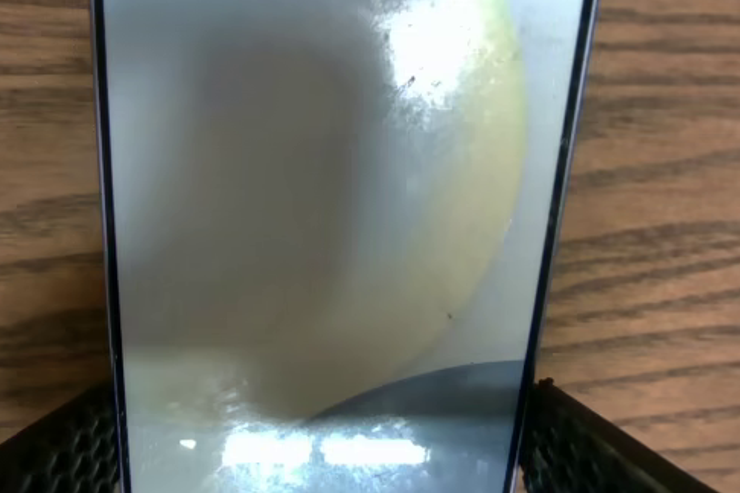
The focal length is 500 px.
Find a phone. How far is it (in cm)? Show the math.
Position in the image: (325, 222)
Opposite edges: (105, 237), (553, 237)
Apparent size = 553 - 105 = 448 px
Physical size ≈ 7.2 cm
Depth = focal length * physical size / apparent size = 500 * 7.2 / 448 = 8.0 cm
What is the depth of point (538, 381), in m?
0.100
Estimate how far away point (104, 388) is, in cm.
9.1
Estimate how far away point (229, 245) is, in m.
0.078
